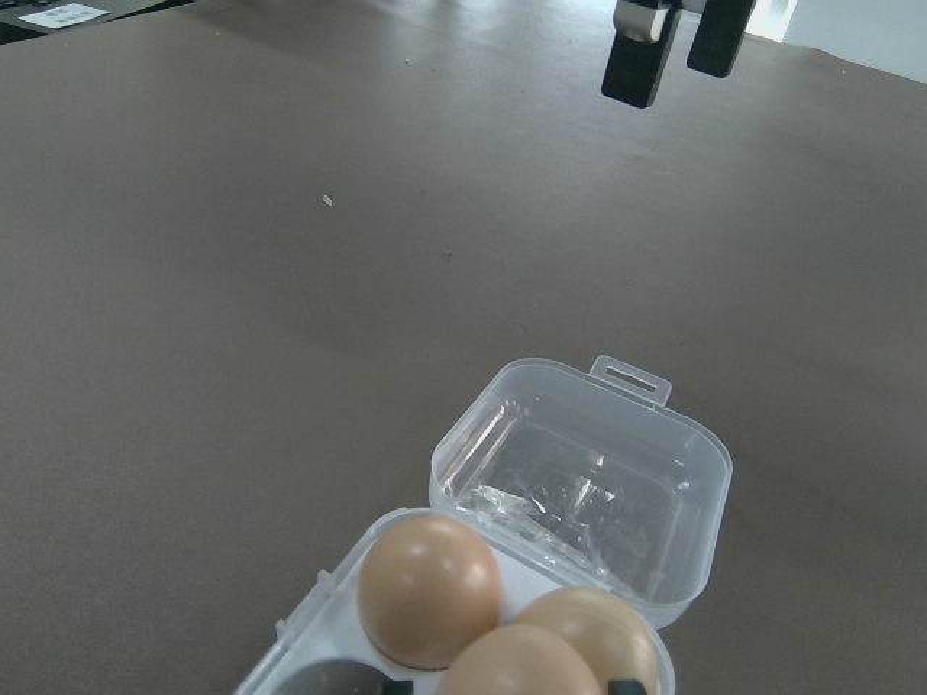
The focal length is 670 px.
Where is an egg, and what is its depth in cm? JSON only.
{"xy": [429, 585], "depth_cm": 17.6}
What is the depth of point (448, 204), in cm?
45.1
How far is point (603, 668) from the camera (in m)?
0.168
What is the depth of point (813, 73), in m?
0.836
